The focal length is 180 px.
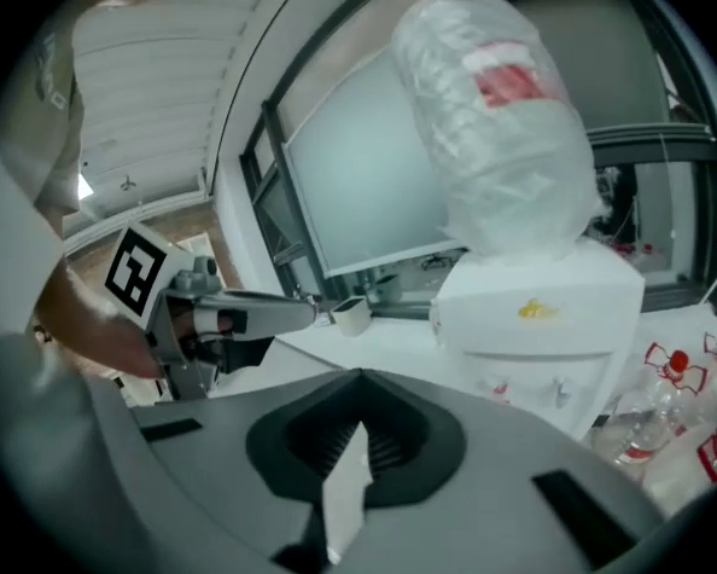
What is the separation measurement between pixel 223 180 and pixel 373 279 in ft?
7.41

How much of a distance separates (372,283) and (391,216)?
56.3 cm

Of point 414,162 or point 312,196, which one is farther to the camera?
point 312,196

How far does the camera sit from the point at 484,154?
6.76 inches

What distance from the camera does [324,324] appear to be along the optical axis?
158.8 cm

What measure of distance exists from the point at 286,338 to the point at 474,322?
2.17m

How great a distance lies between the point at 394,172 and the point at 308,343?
1.54m

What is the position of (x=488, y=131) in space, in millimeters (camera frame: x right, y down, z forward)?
(160, -191, 150)

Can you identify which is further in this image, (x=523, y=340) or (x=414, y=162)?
(x=414, y=162)

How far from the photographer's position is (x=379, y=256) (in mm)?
1214

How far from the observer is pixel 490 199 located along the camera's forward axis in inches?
7.92

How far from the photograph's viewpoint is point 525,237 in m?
0.19

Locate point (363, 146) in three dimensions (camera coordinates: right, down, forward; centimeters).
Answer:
(2.8, -84.3, 92.6)

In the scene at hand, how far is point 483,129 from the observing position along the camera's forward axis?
0.15 m

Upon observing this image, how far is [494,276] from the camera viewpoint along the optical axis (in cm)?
23.2

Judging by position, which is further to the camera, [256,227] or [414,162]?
[256,227]

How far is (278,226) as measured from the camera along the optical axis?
1950 millimetres
